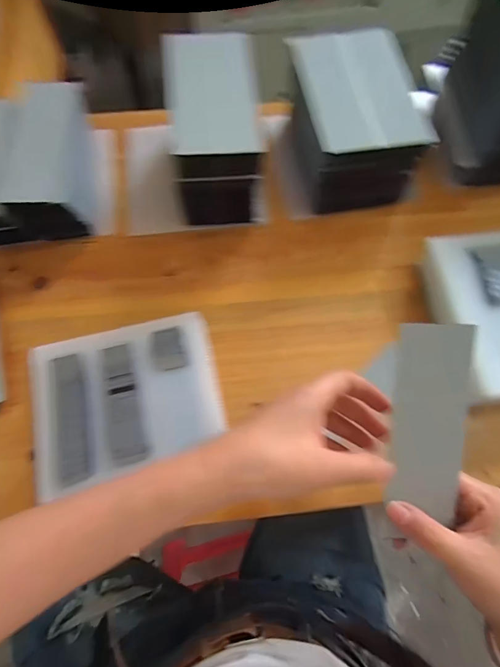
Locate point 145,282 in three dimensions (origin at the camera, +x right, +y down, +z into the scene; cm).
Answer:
(-11.1, -5.4, 40.4)

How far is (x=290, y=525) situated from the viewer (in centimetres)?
53.5

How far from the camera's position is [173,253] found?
417 millimetres

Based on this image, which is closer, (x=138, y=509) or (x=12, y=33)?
(x=138, y=509)

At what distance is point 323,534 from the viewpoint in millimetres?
529

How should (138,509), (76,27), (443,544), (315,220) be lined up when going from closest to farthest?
(138,509) < (443,544) < (315,220) < (76,27)

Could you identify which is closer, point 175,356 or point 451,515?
point 451,515

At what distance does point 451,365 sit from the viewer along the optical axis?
26.1 centimetres

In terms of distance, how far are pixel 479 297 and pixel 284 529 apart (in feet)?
1.294

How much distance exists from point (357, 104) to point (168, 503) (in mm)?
399

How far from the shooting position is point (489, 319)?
361mm

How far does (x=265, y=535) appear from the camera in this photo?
1.811 ft

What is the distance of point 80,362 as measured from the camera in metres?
0.355

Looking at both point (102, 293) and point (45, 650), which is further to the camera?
point (45, 650)

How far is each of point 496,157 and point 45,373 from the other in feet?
1.716

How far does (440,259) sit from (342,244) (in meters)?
0.103

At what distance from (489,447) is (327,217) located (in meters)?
0.297

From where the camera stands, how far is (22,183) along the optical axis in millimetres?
362

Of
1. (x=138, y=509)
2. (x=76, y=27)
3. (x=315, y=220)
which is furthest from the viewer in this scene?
(x=76, y=27)

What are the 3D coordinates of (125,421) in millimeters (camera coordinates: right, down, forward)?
(-110, 78, 337)

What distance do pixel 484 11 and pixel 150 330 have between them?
483 millimetres

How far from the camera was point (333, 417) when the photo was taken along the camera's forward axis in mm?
310

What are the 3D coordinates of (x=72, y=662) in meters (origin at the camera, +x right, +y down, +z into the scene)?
(-0.222, 0.412, 0.473)
